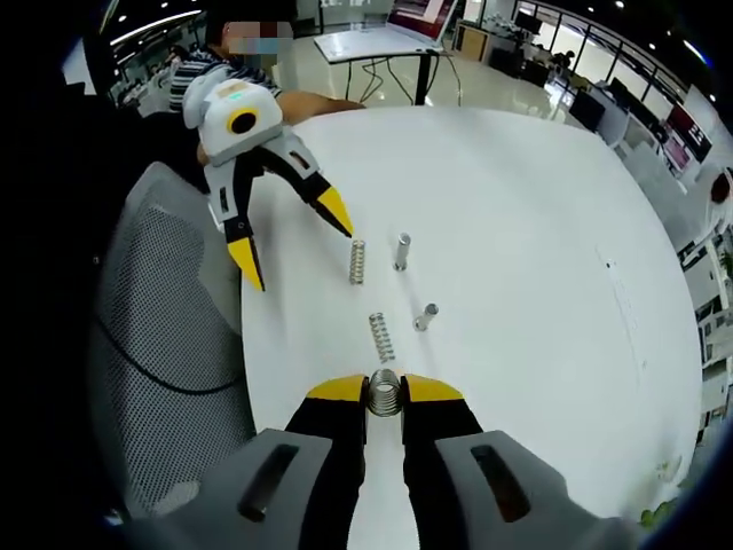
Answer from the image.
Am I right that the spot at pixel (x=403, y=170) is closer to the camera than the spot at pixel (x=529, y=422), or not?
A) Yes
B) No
B
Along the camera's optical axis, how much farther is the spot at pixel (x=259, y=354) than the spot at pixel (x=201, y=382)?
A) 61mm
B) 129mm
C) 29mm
A
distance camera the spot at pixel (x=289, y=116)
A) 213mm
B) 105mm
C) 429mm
C
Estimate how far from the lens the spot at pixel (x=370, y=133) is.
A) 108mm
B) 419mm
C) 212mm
B
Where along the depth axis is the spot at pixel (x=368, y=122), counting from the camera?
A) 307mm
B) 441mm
B
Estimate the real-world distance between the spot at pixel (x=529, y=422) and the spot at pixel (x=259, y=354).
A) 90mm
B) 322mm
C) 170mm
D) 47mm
B
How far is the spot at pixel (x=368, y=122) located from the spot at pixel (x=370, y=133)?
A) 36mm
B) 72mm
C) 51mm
C
